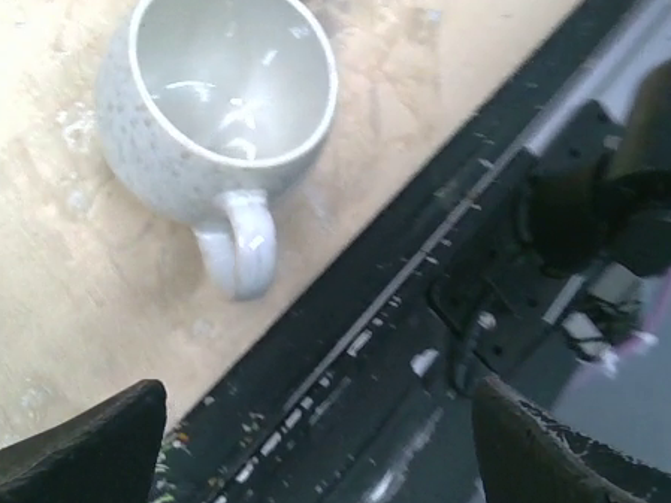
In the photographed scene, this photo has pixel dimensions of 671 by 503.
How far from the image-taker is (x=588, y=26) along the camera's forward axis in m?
0.431

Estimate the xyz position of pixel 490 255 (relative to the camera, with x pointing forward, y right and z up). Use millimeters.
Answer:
(348, 93, -3)

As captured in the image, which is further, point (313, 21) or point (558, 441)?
point (313, 21)

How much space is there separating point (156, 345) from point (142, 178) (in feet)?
0.278

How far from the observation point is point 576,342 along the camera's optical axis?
36.6 cm

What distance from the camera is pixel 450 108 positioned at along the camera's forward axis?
1.199ft

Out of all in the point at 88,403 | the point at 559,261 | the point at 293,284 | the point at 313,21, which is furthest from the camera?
the point at 559,261

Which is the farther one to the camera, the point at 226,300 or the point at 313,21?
the point at 226,300

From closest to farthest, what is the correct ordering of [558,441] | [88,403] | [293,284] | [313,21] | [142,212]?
[558,441]
[313,21]
[88,403]
[142,212]
[293,284]

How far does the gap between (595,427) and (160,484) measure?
268 mm

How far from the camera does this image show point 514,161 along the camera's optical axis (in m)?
0.376

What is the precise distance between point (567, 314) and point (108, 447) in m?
0.320

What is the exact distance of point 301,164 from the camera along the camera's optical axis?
0.749ft

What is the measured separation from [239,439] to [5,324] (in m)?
0.117

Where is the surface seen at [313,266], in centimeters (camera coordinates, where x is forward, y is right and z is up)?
(31.1, -1.2, -0.8)

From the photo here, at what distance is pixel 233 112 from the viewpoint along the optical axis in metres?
0.303

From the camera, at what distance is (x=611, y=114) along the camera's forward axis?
0.415 meters

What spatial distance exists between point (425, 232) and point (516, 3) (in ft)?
0.598

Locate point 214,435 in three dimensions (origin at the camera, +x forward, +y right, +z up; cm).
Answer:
(27.6, -5.8, -8.9)

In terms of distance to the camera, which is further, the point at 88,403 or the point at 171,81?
the point at 171,81

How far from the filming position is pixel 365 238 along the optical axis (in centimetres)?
32.6

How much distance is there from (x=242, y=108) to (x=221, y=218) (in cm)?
8.9

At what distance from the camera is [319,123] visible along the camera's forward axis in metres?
0.228
